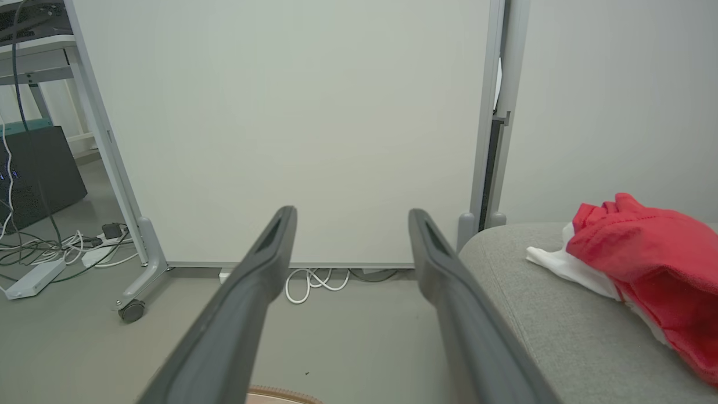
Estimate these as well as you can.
Q: How much distance separates the camera from point (110, 39)?
1) 25 inches
2) 46 inches
A: 1
Q: Estimate how far from the lens point (78, 18) is.
1) 25 inches
2) 13 inches
A: 1
Q: Along the viewing direction, how far away is point (225, 22)?
1) 6 inches
2) 15 inches
3) 10 inches
4) 24 inches
A: 4
